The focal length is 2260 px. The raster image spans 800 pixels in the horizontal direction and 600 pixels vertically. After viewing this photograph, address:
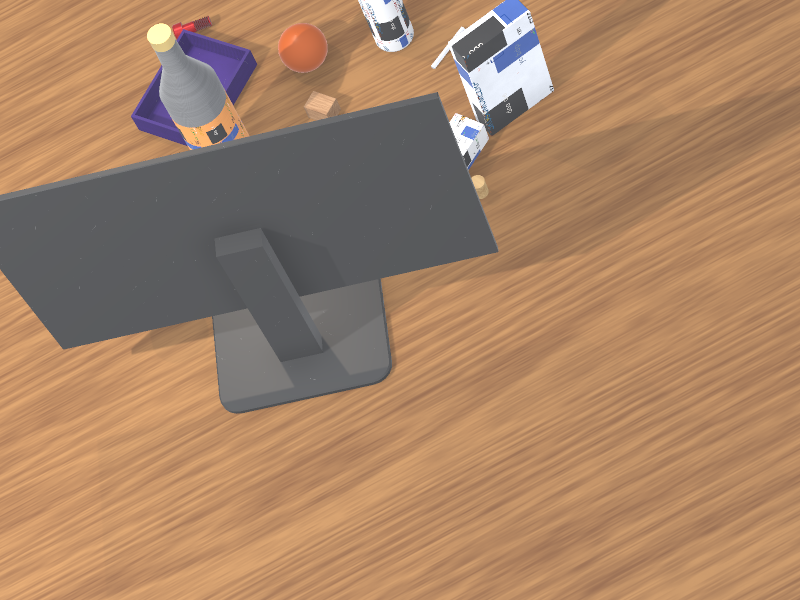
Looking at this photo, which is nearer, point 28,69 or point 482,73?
point 482,73

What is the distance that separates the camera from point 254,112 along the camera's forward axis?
300.8 cm

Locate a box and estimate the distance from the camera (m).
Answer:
[501, 65], 2.807 m

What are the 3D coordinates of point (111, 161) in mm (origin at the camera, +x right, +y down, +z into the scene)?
(-385, -185, 3024)

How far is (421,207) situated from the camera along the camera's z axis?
258.7 cm

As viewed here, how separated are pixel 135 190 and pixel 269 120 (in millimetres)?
536

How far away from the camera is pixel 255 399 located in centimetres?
278.9

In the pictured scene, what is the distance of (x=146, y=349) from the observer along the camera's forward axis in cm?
287.2

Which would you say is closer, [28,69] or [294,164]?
[294,164]

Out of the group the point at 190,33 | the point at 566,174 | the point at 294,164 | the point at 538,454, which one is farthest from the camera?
the point at 190,33

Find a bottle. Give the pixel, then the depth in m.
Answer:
[193, 94], 2.787 m

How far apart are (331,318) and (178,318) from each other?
20.0 cm

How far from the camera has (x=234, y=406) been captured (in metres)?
2.791

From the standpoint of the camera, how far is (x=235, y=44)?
3.069 metres

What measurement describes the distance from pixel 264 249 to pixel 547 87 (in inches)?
20.46

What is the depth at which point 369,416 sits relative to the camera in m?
2.753

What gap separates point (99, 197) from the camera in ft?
8.169

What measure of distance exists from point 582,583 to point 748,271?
439 mm

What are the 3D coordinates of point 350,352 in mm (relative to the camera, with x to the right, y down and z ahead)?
(-61, 65, 2790)
